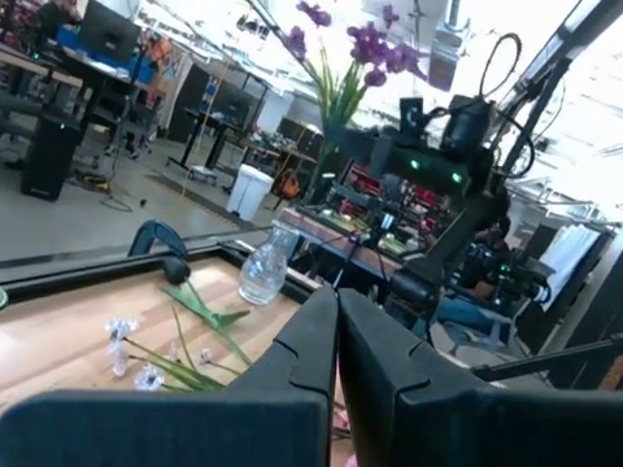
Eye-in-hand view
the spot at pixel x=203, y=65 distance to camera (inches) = 198.0
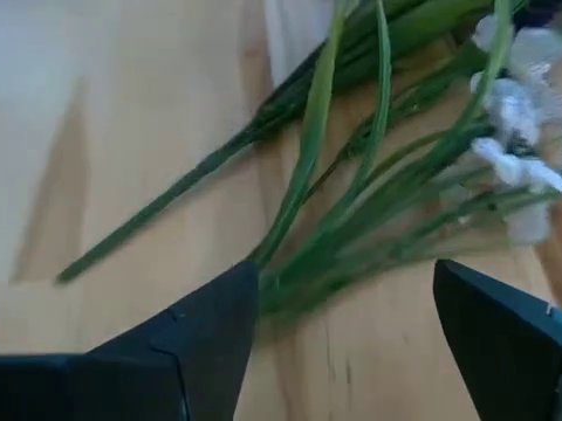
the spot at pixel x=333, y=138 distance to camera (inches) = 6.5
